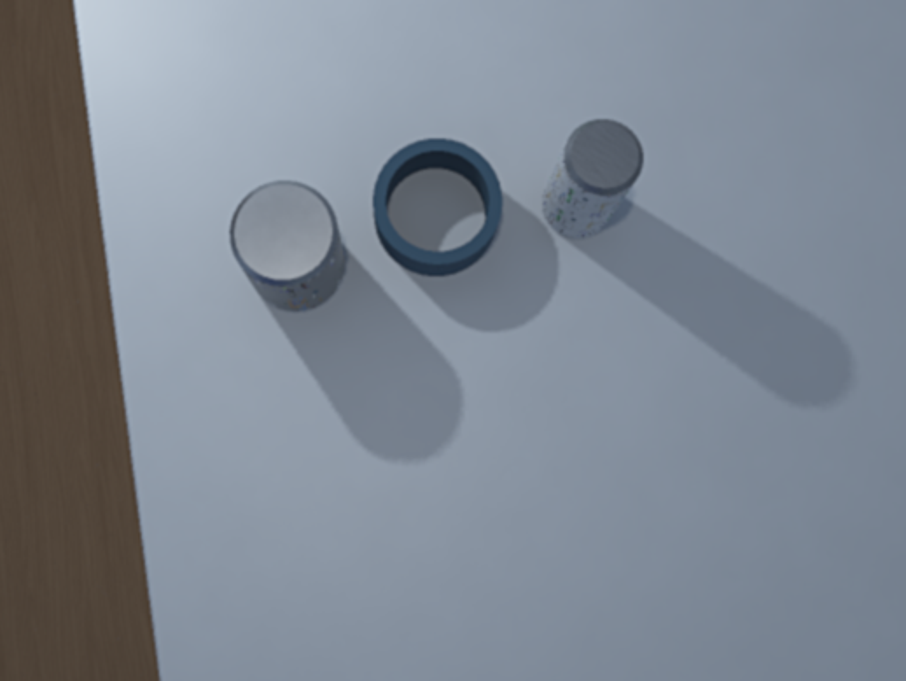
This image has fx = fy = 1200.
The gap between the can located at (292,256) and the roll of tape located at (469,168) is 3 cm.
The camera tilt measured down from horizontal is 82 deg.
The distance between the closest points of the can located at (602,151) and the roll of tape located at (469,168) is 3 cm.
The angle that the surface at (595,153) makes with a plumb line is 90 deg.
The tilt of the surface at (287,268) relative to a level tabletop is 1 deg.
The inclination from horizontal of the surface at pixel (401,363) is 0 deg.
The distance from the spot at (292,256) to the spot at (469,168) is 17 cm.
